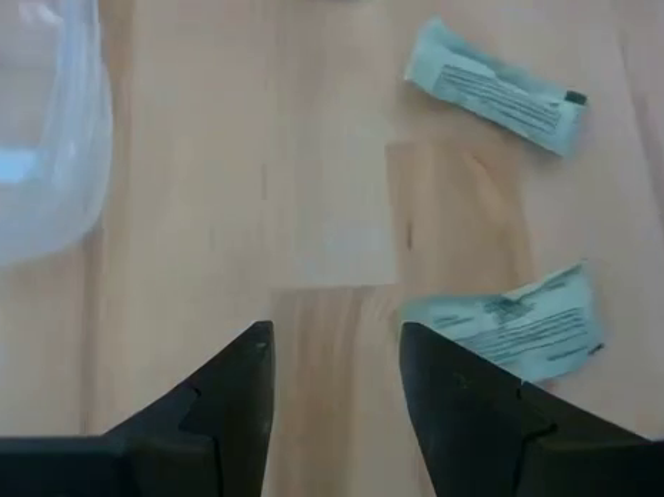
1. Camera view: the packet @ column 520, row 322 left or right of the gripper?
right
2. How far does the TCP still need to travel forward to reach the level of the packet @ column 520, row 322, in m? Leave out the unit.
0.030
